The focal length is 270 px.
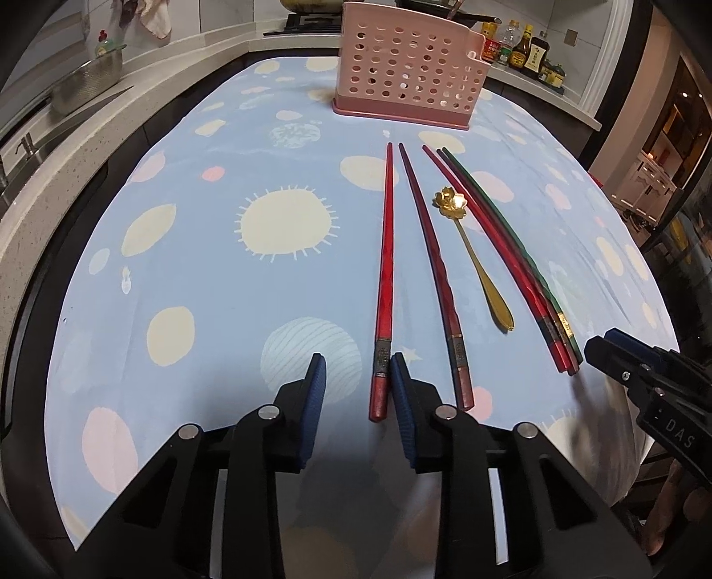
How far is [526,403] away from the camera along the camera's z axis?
121mm

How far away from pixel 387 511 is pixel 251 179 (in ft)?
0.747

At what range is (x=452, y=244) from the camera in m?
0.176

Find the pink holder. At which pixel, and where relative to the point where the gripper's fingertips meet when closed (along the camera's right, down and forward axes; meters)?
(410, 71), offset (0.060, -0.276, 0.100)

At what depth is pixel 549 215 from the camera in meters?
0.220

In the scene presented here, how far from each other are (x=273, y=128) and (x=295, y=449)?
27.8 centimetres

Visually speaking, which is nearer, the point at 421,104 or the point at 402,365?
the point at 402,365

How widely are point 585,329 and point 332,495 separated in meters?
0.202

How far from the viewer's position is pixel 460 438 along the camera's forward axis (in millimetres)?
64

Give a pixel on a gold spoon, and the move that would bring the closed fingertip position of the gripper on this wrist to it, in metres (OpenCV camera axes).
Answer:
[476, 263], offset (0.080, -0.052, 0.039)

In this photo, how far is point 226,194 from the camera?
179mm

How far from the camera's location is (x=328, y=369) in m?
0.124

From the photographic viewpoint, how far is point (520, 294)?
6.34 inches

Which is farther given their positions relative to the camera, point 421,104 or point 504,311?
point 421,104

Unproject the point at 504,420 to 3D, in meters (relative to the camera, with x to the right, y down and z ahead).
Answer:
(0.077, 0.068, 0.116)

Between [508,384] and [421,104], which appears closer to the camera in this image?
[508,384]

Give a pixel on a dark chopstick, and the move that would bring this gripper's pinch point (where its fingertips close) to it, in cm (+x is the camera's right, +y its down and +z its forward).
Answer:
(438,270), offset (5.0, -4.6, 3.0)

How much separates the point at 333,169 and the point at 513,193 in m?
0.175

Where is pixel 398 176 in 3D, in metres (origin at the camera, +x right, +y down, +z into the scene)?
(0.035, -0.092, 0.210)

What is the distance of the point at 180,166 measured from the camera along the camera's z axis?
19.2cm
